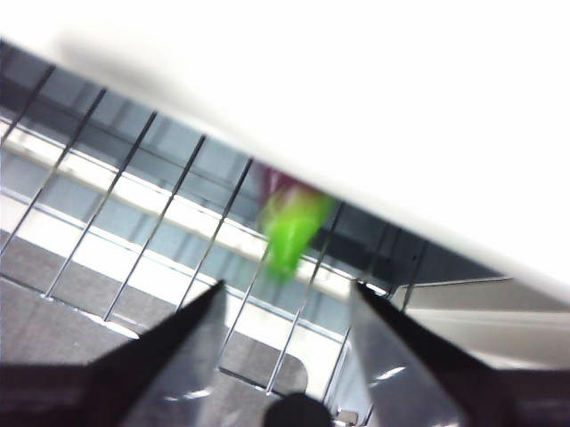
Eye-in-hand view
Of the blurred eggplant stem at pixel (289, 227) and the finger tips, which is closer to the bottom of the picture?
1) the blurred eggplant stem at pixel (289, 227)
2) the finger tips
2
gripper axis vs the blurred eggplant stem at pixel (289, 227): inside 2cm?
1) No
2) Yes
2
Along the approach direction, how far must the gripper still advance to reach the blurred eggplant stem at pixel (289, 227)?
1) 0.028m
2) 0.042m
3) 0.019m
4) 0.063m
2
